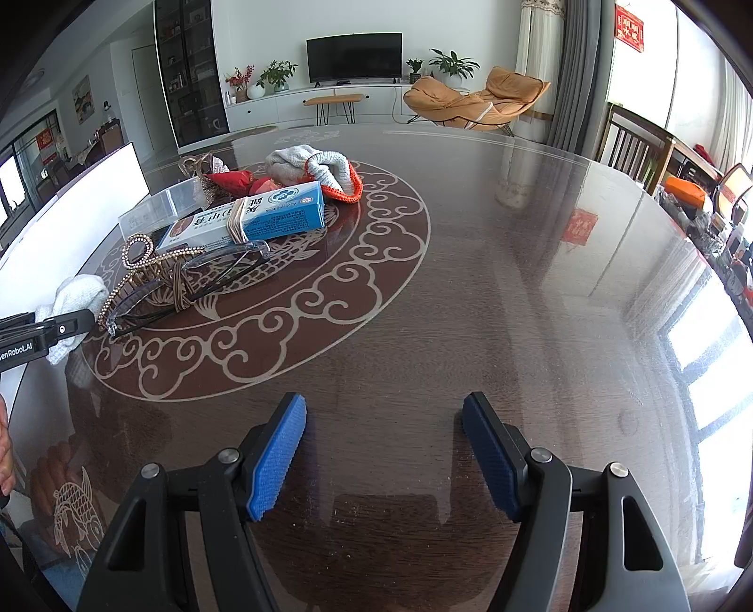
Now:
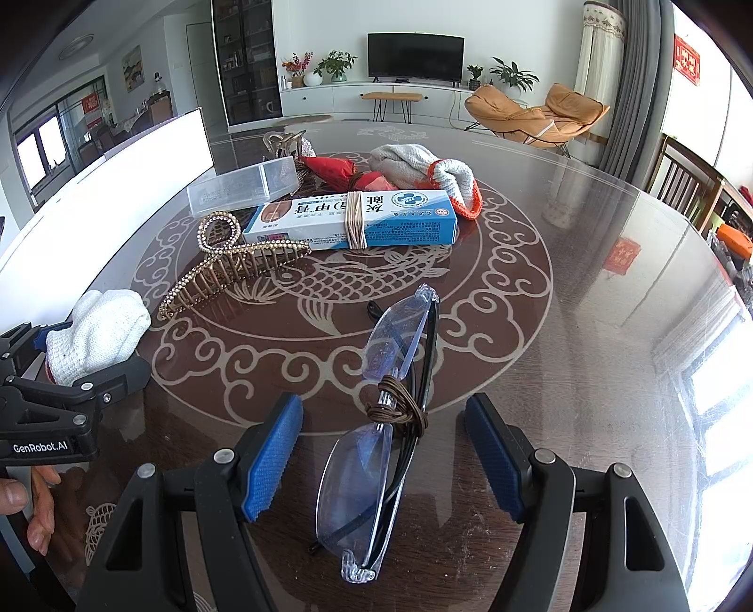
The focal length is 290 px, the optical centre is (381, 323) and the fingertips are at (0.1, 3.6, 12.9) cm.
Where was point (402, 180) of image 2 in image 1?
[287, 179]
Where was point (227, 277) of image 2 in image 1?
[144, 287]
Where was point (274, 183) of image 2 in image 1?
[180, 203]
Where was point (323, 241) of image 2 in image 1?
[214, 245]
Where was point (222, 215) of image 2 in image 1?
[139, 237]
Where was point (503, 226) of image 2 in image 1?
[385, 203]
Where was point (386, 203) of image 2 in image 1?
[262, 203]
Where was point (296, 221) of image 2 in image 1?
[193, 232]
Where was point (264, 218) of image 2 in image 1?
[172, 234]
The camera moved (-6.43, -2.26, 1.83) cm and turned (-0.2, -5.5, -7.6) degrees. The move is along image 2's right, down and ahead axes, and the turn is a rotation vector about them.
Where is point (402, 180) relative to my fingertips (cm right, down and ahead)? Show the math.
Same point in image 1: (287, 179)
Lens distortion: too large to triangulate
Estimated depth ≈ 22.6 cm
Right of the camera ≈ 1.8 cm
Down from the camera ≈ -12.2 cm
Offset = (right, down, depth) - fingertips = (1.8, -12.2, 22.6) - (0.1, 3.6, 12.9) = (1.7, -15.8, 9.7) cm
Between the fingers? no
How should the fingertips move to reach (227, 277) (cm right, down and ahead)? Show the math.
Same point in image 1: (144, 287)
Lens distortion: too large to triangulate
Estimated depth ≈ 17.5 cm
Right of the camera ≈ -10.4 cm
Down from the camera ≈ -3.1 cm
Offset = (right, down, depth) - fingertips = (-10.4, -3.1, 17.5) - (0.1, 3.6, 12.9) = (-10.5, -6.7, 4.6) cm
Between the fingers? no
